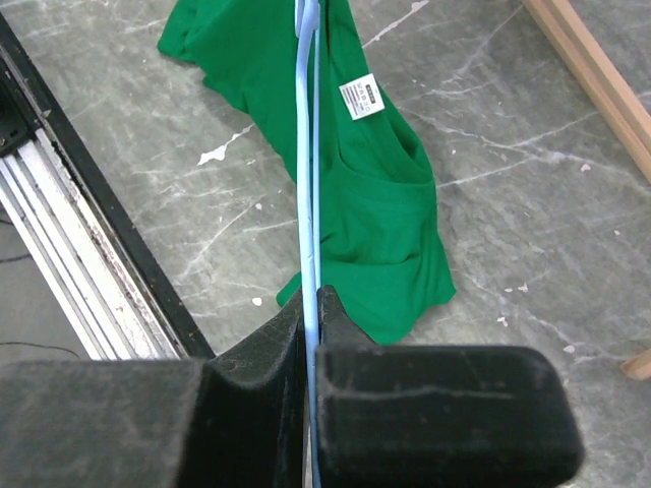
- Give me the range from the camera to the spot at pixel (186, 244).
- About 45.8 cm.
- What's the depth to the spot at pixel (60, 239)?
- 47.1 cm.
- What's the distance to the spot at pixel (145, 320) from the camera position?
- It's roughly 45.6 cm from the lens.
- Along the viewing direction, how far away is the spot at pixel (176, 297)?
- About 46.6 cm from the camera.
